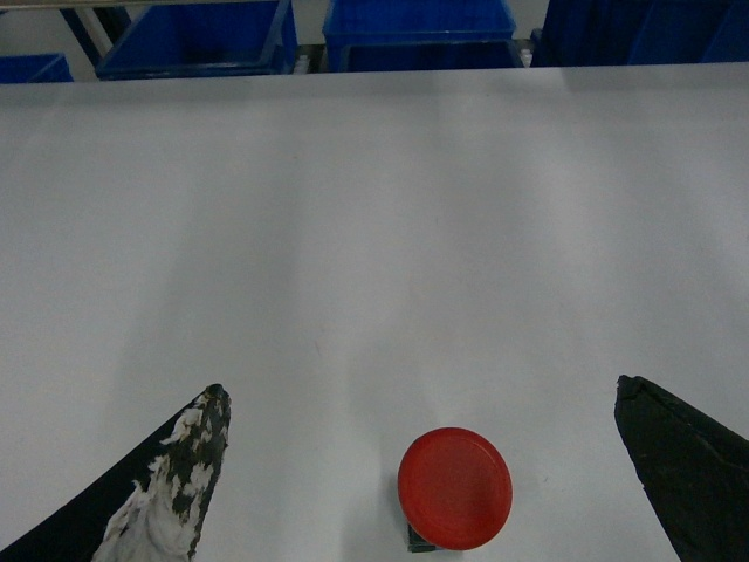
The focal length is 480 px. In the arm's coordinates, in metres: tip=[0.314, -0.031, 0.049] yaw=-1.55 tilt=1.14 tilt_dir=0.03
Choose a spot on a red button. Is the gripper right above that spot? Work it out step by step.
Red button: pixel (454, 487)
Spot straight below the gripper: (418, 478)
Offset right in the picture: about 0.012 m
Offset up in the picture: about -0.003 m
Picture right, in the arm's axes = (cos(yaw), sin(yaw)) = (cos(-1.55), sin(-1.55)) = (0.021, -1.000)
Picture up, in the arm's axes = (-sin(yaw), cos(yaw)) = (1.000, 0.021)
Move = offset right * picture right + offset up * picture up = 0.012 * (0.021, -1.000) + (-0.003) * (1.000, 0.021) = (-0.003, -0.012) m
Target = tip + move = (0.314, -0.031) + (-0.003, -0.012) = (0.311, -0.043) m
Distance to move = sqrt((-0.003)^2 + (-0.012)^2) = 0.012 m
Lined up (within 0.02 m)? 0.012 < 0.02, so yes
